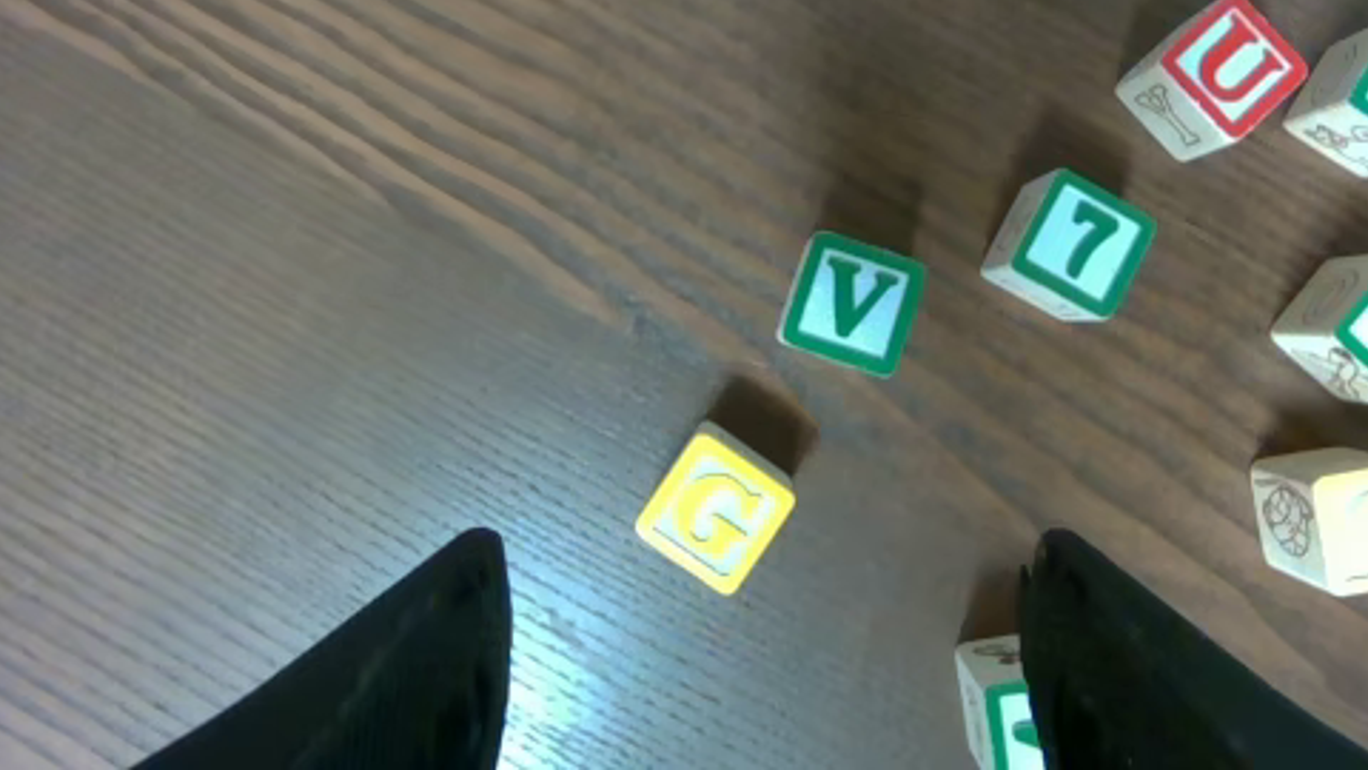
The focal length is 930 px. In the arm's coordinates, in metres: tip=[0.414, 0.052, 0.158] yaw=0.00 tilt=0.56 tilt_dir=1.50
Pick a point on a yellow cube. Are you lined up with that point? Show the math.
Yellow cube: pixel (725, 500)
Where the gripper would land: (729, 449)
Gap right in the image ≈ -0.001 m
Gap up in the image ≈ -0.013 m
Image right, in the arm's axes = (cos(yaw), sin(yaw)) = (cos(0.00), sin(0.00)) = (1.000, 0.000)
Image up, in the arm's axes = (-sin(yaw), cos(yaw)) = (0.000, 1.000)
Move = gap right × image right + gap up × image up = -0.001 × (1.000, 0.000) + (-0.013) × (0.000, 1.000) = (-0.001, -0.013) m
New position = tip + move = (0.414, 0.052) + (-0.001, -0.013) = (0.413, 0.039) m
Length of the move = √((-0.001)² + (-0.013)²) = 0.013 m
Lined up (within 0.02 m)? 0.013 < 0.02, so yes
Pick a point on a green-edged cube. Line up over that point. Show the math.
Green-edged cube: pixel (856, 286)
Where the gripper would land: (729, 449)
Gap right in the image ≈ 0.031 m
Gap up in the image ≈ 0.040 m
Image right, in the arm's axes = (cos(yaw), sin(yaw)) = (cos(0.00), sin(0.00)) = (1.000, 0.000)
Image up, in the arm's axes = (-sin(yaw), cos(yaw)) = (0.000, 1.000)
Move = gap right × image right + gap up × image up = 0.031 × (1.000, 0.000) + 0.040 × (0.000, 1.000) = (0.031, 0.040) m
New position = tip + move = (0.414, 0.052) + (0.031, 0.040) = (0.445, 0.092) m
Length of the move = √(0.031² + 0.040²) = 0.051 m
Lined up before the move (within 0.02 m)? 0.051 ≥ 0.02, so no
